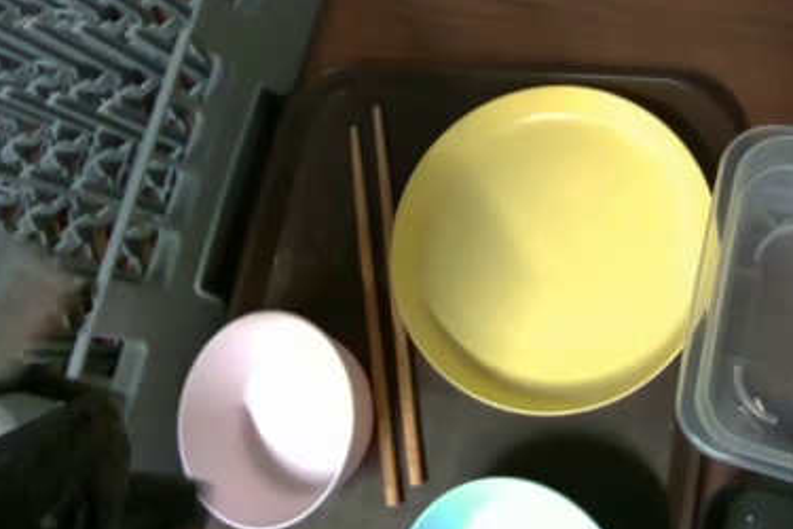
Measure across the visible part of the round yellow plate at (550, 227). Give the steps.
True size: about 18.8 cm
Edges: (516, 411), (575, 86)
Apparent size = sqrt((575 - 516)^2 + (411 - 86)^2) = 330 px
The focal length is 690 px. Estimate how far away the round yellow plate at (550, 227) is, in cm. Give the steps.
Depth = focal length * true size / apparent size = 690 * 18.8 / 330 = 39.3 cm
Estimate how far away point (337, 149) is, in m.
0.474
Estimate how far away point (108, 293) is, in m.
0.394
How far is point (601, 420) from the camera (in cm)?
36.4
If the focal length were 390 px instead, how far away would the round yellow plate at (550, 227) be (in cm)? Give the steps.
Depth = focal length * true size / apparent size = 390 * 18.8 / 330 = 22.2 cm
